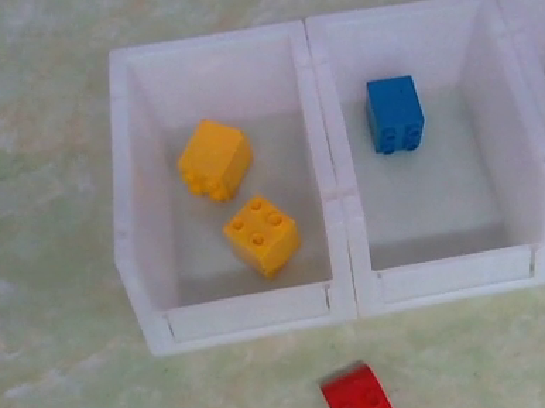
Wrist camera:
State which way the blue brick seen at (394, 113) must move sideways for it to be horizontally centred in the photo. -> left
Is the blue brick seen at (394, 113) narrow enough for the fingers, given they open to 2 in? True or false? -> True
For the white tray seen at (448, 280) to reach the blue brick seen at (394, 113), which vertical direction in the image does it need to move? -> up
